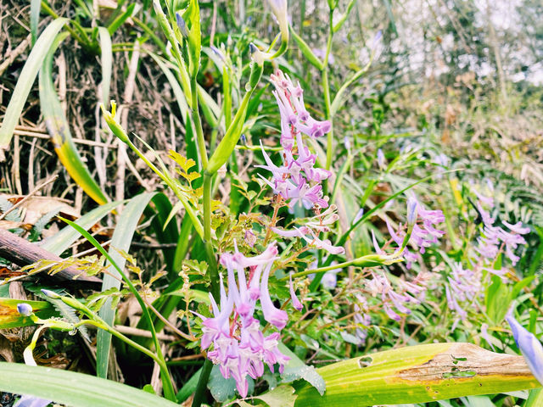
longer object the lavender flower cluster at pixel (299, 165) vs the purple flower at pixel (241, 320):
lavender flower cluster
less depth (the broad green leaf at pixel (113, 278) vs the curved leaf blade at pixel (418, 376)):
curved leaf blade
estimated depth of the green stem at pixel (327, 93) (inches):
15
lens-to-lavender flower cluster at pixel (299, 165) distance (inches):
10
